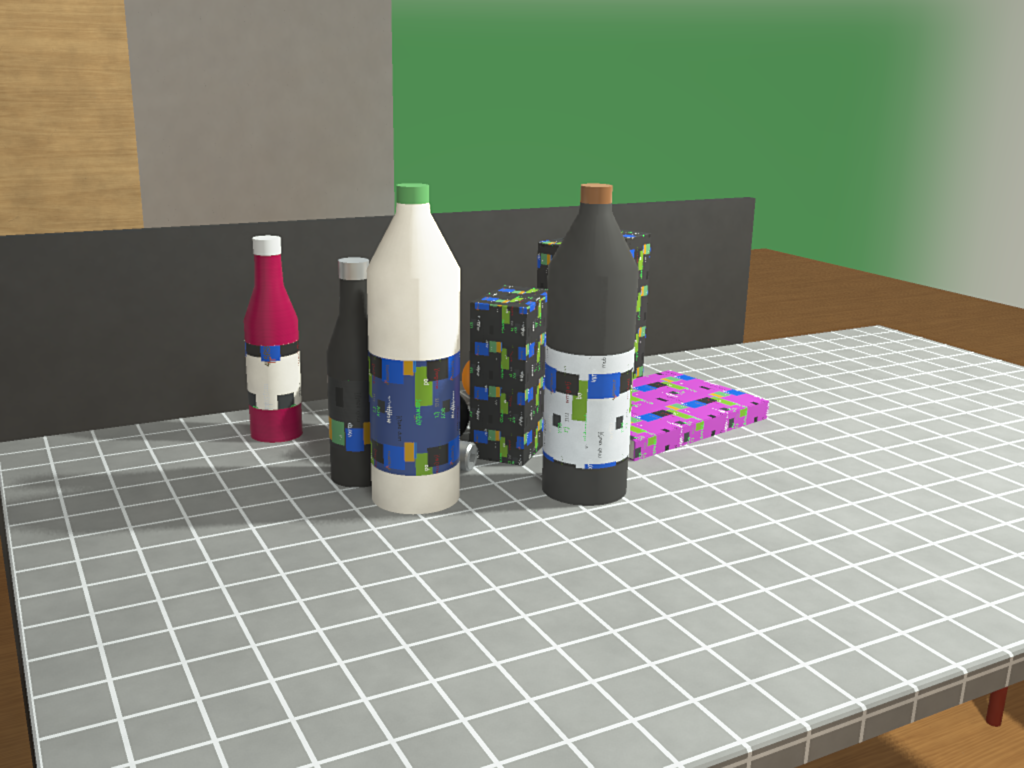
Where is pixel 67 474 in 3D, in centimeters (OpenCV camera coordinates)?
(-46.6, 9.5, 107.8)

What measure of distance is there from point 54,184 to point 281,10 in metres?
3.663

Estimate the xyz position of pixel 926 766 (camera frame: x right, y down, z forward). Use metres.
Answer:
(0.752, 0.694, 1.864)

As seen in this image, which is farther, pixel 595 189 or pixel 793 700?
pixel 595 189

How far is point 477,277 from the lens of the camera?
1797mm

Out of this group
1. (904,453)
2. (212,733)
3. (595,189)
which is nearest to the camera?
(212,733)

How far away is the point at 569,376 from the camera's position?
991 mm

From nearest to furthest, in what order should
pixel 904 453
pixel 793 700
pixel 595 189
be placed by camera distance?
pixel 793 700
pixel 595 189
pixel 904 453

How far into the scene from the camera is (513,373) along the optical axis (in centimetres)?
109.7

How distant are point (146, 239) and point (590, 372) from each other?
843mm

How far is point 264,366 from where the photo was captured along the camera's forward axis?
3.780ft

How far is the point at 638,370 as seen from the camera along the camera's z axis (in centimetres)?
140.7

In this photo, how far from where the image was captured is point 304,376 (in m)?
1.696

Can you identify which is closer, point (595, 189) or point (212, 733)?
point (212, 733)

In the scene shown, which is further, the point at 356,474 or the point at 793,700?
the point at 356,474

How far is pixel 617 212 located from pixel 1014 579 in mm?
1143

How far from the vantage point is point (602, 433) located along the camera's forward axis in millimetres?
1004

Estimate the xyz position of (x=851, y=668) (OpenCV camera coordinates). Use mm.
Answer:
(249, 209, 753)

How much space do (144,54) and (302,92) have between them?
3.684ft

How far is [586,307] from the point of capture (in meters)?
0.966

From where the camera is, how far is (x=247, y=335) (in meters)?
1.152

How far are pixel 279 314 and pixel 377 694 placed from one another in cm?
54.7

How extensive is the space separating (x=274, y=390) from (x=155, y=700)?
50.7 centimetres
